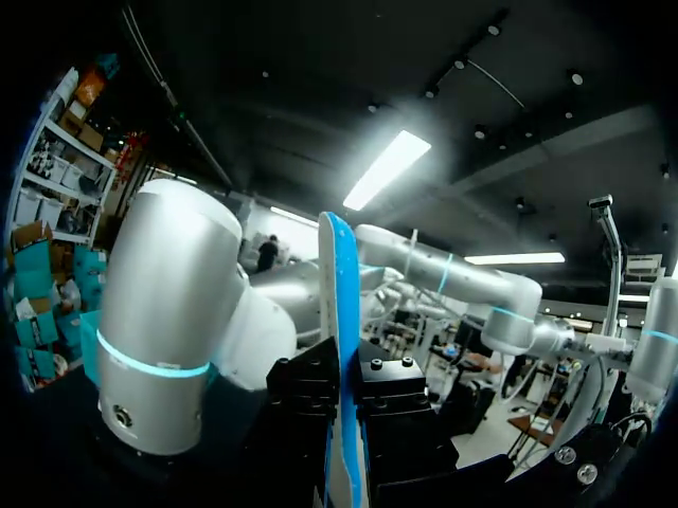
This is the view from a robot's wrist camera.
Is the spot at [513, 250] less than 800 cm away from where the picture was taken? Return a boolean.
true
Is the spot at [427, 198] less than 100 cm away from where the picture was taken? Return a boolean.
false
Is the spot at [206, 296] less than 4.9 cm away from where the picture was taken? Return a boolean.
false
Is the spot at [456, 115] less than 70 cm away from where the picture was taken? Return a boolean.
false
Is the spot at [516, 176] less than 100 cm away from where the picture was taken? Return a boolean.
false
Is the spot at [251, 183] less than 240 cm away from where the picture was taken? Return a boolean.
false
